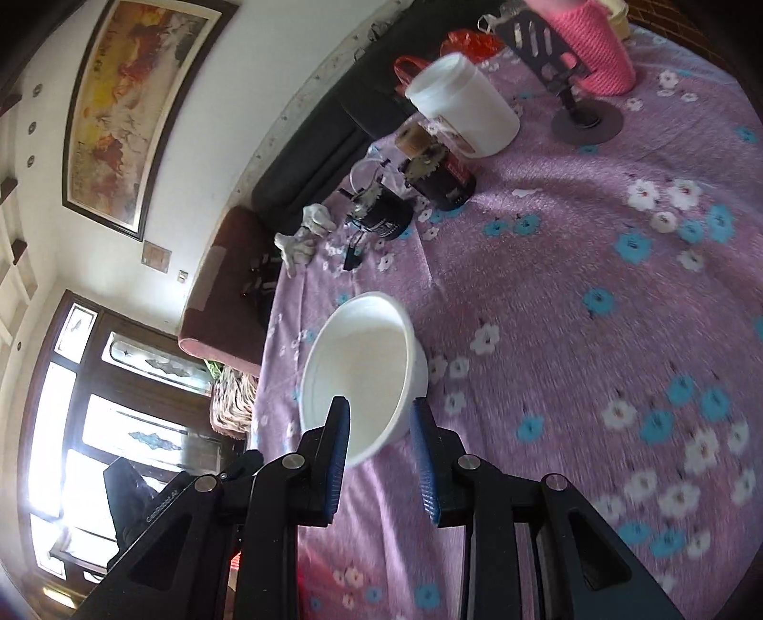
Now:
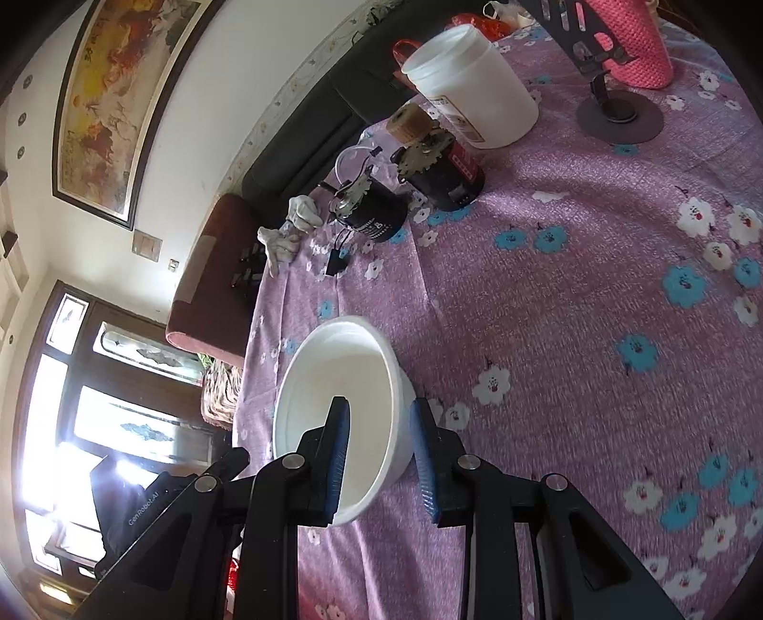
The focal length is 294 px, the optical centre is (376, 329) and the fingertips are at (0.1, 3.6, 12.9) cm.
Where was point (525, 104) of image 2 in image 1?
[508, 119]
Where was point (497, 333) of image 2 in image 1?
[487, 299]
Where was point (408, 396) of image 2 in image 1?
[419, 356]
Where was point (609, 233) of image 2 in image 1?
[570, 215]
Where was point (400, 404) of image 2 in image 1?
[413, 362]
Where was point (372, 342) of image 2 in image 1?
[390, 312]
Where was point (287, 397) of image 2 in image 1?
[311, 377]
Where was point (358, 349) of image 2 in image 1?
[376, 321]
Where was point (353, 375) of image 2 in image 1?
[370, 346]
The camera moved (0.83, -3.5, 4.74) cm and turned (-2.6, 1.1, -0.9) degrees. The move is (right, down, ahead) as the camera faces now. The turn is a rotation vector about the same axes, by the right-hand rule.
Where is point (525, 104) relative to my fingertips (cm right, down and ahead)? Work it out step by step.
Match in image 1: (508, 119)
Lens distortion: too large to triangulate
Depth by eye ~ 17.3 cm
Right of the camera ~ 13.0 cm
Down from the camera ~ -19.5 cm
From the fingertips = (right, down, depth) - fingertips = (13.0, -19.5, 17.3) - (0.1, 3.6, 12.9) = (12.9, -23.1, 4.4) cm
Would closing now pinch that exact spot? no
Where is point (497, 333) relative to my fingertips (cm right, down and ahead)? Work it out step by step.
Match in image 1: (487, 299)
Lens distortion: small
With the camera's turn undone = (487, 299) rotated by (2.6, -1.1, 0.9) degrees = (482, 287)
Disparity in y = 287 - 333 = -46 px
Pixels from centre = 287 - 329 = -42 px
Depth = (focal length * move down - pixels from centre * move ahead) / disparity = (294 * (-3.5) - (-42) * 4.74) / (-46) = (-1029 - (-199.08)) / (-46) = -829.92 / (-46) = 18.0 cm
Right of the camera ~ 7.9 cm
Down from the camera ~ 0.2 cm
From the fingertips = (right, down, depth) - fingertips = (7.9, 0.2, 18.0) - (0.1, 3.6, 12.9) = (7.8, -3.4, 5.1) cm
Would closing now pinch that exact spot? no
